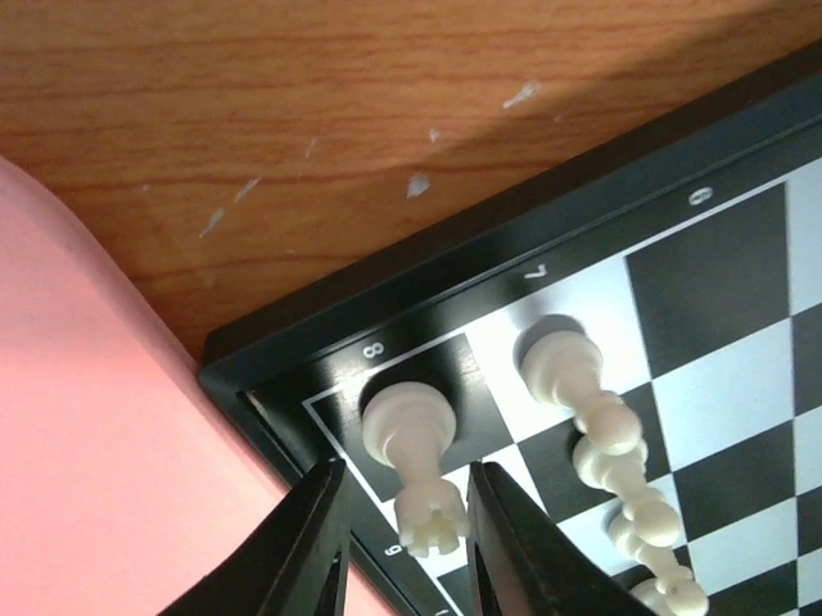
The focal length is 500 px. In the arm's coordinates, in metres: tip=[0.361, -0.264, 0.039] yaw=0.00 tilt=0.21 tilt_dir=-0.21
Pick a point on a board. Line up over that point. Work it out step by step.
Board: pixel (681, 256)
Going straight down, the gripper lands at: (409, 491)
Offset right in the image ≈ 0.052 m
Offset up in the image ≈ 0.041 m
Image right, in the arm's axes = (cos(yaw), sin(yaw)) = (cos(0.00), sin(0.00)) = (1.000, 0.000)
Image up, in the arm's axes = (-sin(yaw), cos(yaw)) = (0.000, 1.000)
Move = offset right * image right + offset up * image up = 0.052 * (1.000, 0.000) + 0.041 * (0.000, 1.000) = (0.052, 0.041) m
Target = tip + move = (0.361, -0.264) + (0.052, 0.041) = (0.413, -0.223) m
Distance to move = sqrt(0.052^2 + 0.041^2) = 0.066 m
Lined up before moving (within 0.02 m)? 0.066 >= 0.02, so no
